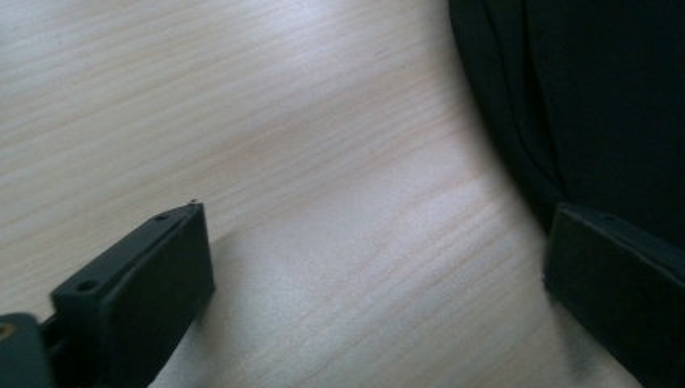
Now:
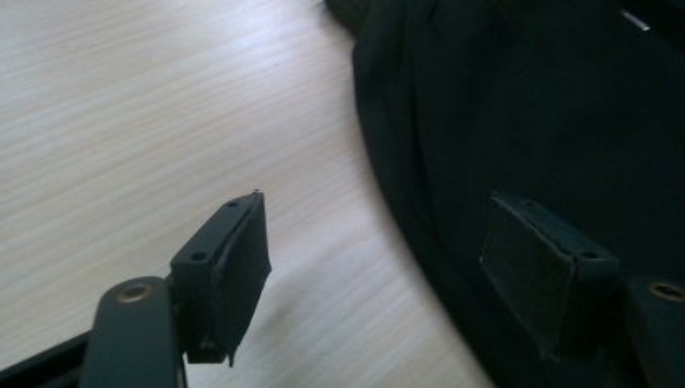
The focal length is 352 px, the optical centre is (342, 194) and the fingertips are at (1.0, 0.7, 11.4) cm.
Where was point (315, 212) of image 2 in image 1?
[398, 148]
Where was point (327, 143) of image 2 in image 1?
[410, 67]
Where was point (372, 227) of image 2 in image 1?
[472, 168]
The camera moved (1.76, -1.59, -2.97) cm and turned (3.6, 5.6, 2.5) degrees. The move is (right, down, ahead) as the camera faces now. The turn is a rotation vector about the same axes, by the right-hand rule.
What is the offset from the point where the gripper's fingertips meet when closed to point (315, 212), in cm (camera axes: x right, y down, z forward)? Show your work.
In image 1: (398, 148)
Lens distortion: small
Without the rotation = (398, 148) rotated by (-3.6, -5.6, -2.5) degrees = (361, 169)
Disparity in x = 361 - 315 = 46 px
Pixels from centre = 361 - 342 = 19 px
Depth = (focal length * move right - pixels from centre * move ahead) / disparity = (352 * 1.76 - 19 * (-2.97)) / 46 = (619.52 - (-56.43)) / 46 = 675.95 / 46 = 14.7 cm
Right of the camera = (x - centre x) * depth / focal length = (315 - 342) * 14.7 / 352 = -1.1 cm
Down from the camera = (y - centre y) * depth / focal length = (212 - 194) * 14.7 / 352 = 0.8 cm
Offset = (right, down, depth) - fingertips = (-1.1, 0.8, 14.7) - (1.0, 0.7, 11.4) = (-2.1, 0.1, 3.3) cm
Between the fingers? no
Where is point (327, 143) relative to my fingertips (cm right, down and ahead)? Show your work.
In image 1: (410, 67)
Lens distortion: small
Without the rotation = (410, 67) rotated by (-3.6, -5.6, -2.5) degrees = (369, 91)
Disparity in y = 91 - 143 = -52 px
Pixels from centre = 91 - 194 = -103 px
Depth = (focal length * move down - pixels from centre * move ahead) / disparity = (352 * (-1.59) - (-103) * (-2.97)) / (-52) = (-559.68 - 305.91) / (-52) = -865.59 / (-52) = 16.6 cm
Right of the camera = (x - centre x) * depth / focal length = (327 - 342) * 16.6 / 352 = -0.7 cm
Down from the camera = (y - centre y) * depth / focal length = (143 - 194) * 16.6 / 352 = -2.4 cm
Offset = (right, down, depth) - fingertips = (-0.7, -2.4, 16.6) - (1.0, 0.7, 11.4) = (-1.7, -3.1, 5.2) cm
Between the fingers? no
